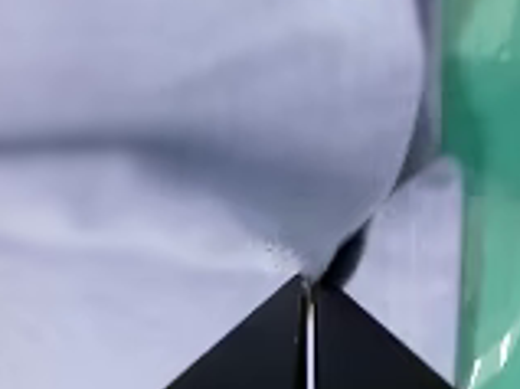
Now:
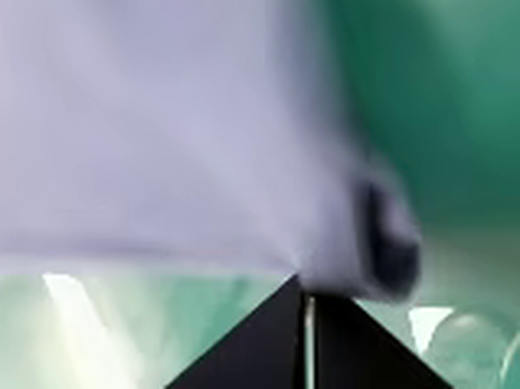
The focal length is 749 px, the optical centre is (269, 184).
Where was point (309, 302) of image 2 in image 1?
on the gripper
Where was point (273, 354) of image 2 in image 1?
on the gripper
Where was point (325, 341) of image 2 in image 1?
on the gripper
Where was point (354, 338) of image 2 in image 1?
on the gripper
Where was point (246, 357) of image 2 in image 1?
on the gripper
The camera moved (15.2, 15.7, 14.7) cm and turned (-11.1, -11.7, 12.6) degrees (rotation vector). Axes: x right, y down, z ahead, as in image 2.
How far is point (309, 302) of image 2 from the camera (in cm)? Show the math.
In image 1: it moves with the camera, so can't triangulate
Depth ≈ 14.9 cm
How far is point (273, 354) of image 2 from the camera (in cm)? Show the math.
In image 1: it moves with the camera, so can't triangulate
Depth ≈ 12.3 cm
